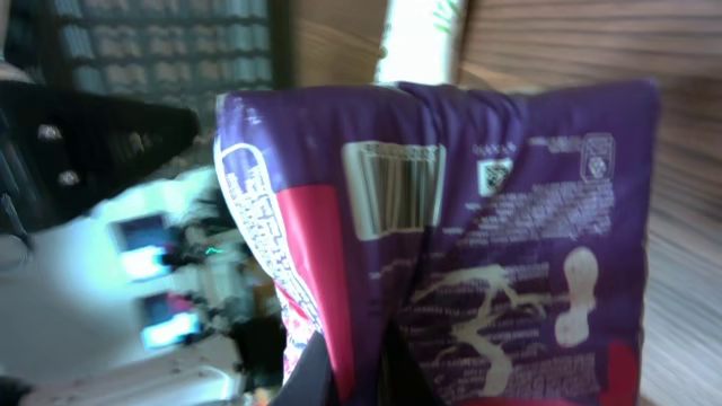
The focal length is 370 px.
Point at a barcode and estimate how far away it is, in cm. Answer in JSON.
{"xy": [395, 173], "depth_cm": 8.3}
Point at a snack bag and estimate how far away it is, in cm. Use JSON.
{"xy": [440, 203], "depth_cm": 9.1}
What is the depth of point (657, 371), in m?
0.190
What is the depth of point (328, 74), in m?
0.407
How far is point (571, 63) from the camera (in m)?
0.190
